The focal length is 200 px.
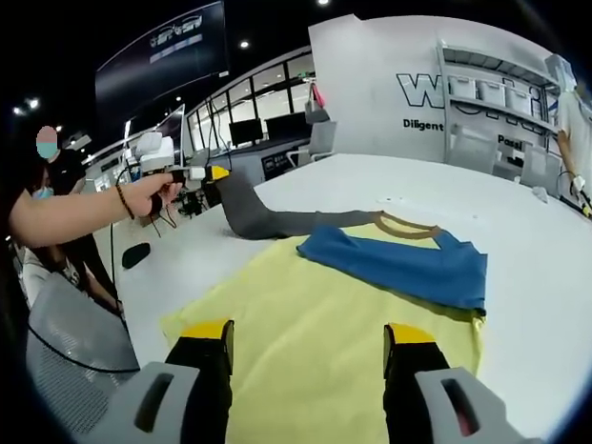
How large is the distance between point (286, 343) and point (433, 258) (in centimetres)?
23.4

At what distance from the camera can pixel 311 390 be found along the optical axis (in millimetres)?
134

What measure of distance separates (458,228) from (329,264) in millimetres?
281

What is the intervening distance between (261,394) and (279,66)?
174.38 inches

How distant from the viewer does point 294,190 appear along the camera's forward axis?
0.629 m

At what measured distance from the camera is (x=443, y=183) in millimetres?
532

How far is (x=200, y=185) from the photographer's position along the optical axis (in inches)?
13.78

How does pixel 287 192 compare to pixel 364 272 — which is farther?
pixel 287 192

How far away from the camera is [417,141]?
2.060 metres

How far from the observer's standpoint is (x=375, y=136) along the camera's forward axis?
2347 mm

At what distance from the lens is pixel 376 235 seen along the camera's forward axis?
0.331 meters

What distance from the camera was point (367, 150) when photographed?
8.172ft

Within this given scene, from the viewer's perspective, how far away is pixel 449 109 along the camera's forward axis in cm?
121.9

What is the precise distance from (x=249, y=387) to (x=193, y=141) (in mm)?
6572

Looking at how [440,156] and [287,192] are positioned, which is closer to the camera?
[287,192]

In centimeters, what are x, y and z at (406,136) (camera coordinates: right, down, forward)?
(138.0, -110.6, 211.5)

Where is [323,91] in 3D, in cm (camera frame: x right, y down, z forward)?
(35.8, -180.2, 234.2)

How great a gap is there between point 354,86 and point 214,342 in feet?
9.426

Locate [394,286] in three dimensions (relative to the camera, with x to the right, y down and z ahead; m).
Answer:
(0.123, 0.080, 0.222)

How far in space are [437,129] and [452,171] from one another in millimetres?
1833

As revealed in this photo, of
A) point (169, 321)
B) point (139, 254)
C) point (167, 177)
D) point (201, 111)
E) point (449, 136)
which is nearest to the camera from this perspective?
point (169, 321)

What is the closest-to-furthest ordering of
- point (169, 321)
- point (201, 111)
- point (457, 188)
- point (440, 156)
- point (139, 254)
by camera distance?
point (169, 321), point (139, 254), point (457, 188), point (440, 156), point (201, 111)
